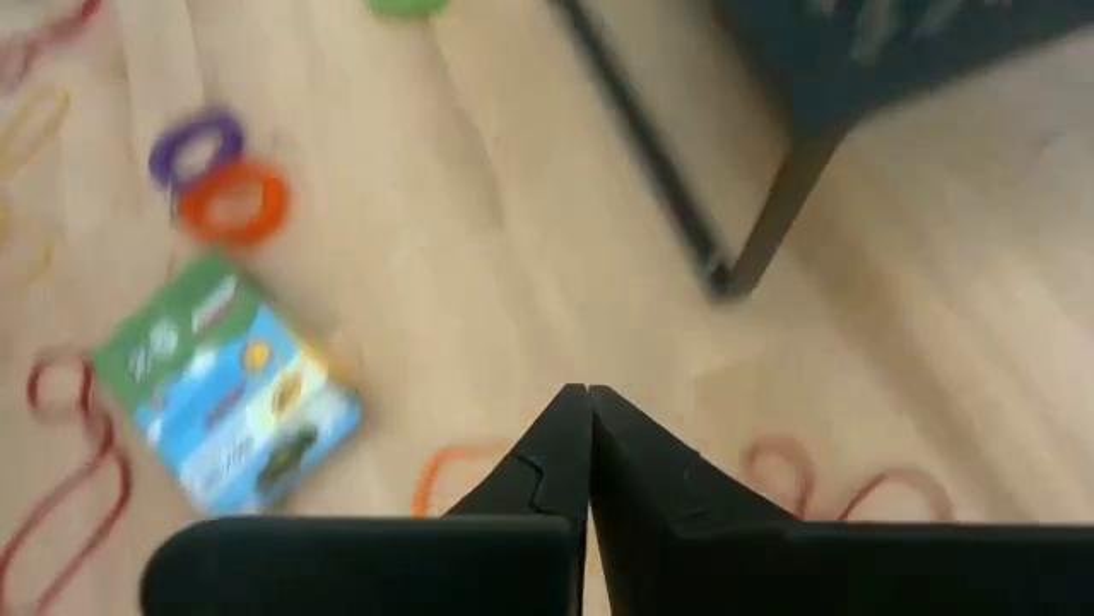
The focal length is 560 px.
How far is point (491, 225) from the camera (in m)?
0.270
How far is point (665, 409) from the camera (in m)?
0.232
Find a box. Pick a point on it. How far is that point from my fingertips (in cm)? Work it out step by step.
Where the fingertips would meet: at (596, 406), depth ≈ 10.9 cm
Box: at (229, 394), depth ≈ 23.4 cm
Ahead = object depth − fingertip depth = 23.4 − 10.9 = 12.5 cm
Right of the fingertips ≈ -14.3 cm
Down from the fingertips ≈ 1.7 cm
Straight-line distance = √(ahead² + right² + down²) = √(12.5² + (-14.3)² + 1.7²) = 19.1 cm
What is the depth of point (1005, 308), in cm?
22.6
